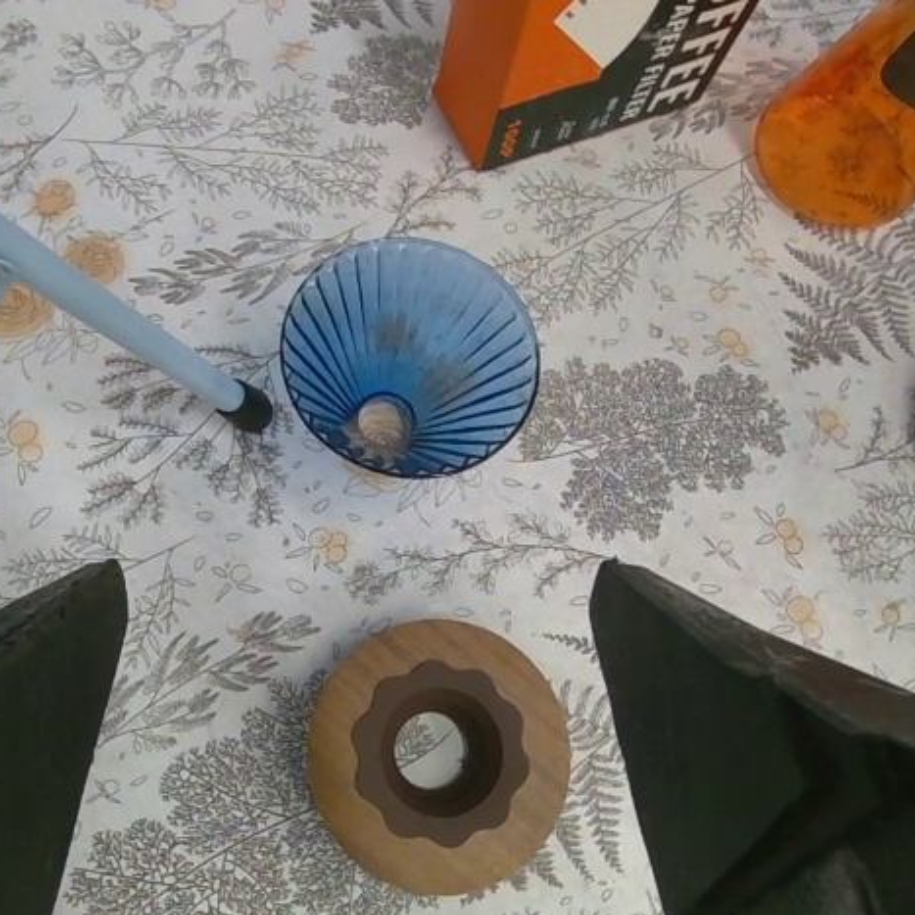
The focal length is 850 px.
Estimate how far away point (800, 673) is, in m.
0.093
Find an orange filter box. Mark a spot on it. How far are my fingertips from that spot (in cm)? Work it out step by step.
Where the fingertips would meet: pixel (356, 585), depth ≈ 14.9 cm
Orange filter box: pixel (563, 69), depth ≈ 37.5 cm
Forward = object depth - fingertip depth = 37.5 - 14.9 = 22.6 cm
Right of the fingertips ≈ 8.9 cm
Down from the fingertips ≈ -20.2 cm
Total distance = sqrt(forward^2 + right^2 + down^2) = sqrt(22.6^2 + 8.9^2 + (-20.2)^2) = 31.6 cm
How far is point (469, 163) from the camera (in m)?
0.426
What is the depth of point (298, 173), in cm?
41.6
